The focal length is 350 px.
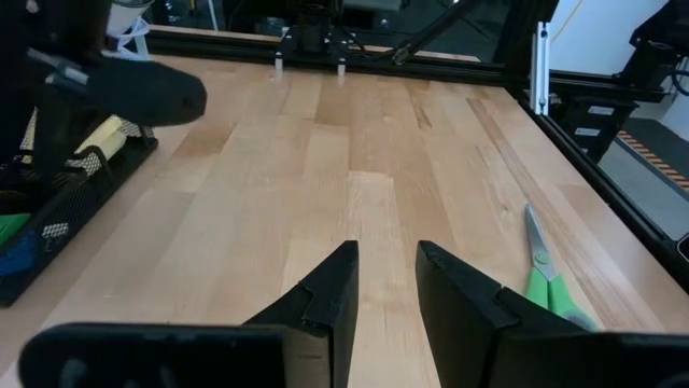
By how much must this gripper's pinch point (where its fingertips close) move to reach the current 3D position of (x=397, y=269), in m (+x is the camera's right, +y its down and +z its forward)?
(0.030, 0.039, 0.169)

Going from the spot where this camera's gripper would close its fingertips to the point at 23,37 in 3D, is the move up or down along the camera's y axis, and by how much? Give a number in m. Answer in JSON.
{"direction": "up", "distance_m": 0.101}

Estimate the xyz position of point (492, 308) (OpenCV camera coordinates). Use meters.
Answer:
(0.027, 0.021, 0.065)

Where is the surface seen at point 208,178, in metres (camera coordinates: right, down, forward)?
(-0.139, -0.019, 0.346)

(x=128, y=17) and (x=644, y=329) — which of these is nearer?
(x=644, y=329)

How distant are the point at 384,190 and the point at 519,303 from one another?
0.967 feet

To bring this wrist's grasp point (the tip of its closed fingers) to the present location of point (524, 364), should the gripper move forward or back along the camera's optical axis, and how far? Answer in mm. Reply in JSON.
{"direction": "back", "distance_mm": 61}

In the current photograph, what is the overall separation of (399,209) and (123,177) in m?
0.265

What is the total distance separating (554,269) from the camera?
286mm

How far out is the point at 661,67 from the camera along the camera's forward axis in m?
0.593

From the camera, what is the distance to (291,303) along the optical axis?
2.60 inches

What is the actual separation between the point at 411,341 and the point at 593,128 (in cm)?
66.3

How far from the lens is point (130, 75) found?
19.3 cm

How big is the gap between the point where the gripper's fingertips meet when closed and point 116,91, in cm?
17.9

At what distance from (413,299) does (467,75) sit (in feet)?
1.648

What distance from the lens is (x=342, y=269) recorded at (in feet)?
0.271

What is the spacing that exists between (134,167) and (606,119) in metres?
0.785

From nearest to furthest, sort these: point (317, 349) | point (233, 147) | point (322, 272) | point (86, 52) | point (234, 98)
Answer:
1. point (317, 349)
2. point (322, 272)
3. point (86, 52)
4. point (233, 147)
5. point (234, 98)

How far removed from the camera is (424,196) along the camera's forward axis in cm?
35.7

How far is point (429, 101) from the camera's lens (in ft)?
1.814

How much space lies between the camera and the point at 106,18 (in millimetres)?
203

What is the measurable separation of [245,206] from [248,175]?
4.9cm

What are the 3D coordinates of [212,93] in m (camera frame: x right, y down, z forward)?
(-0.194, -0.150, 0.499)

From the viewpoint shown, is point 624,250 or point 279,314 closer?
point 279,314

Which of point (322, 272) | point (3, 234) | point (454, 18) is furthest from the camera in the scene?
point (454, 18)

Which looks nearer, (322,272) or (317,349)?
(317,349)

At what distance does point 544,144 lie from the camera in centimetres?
47.9
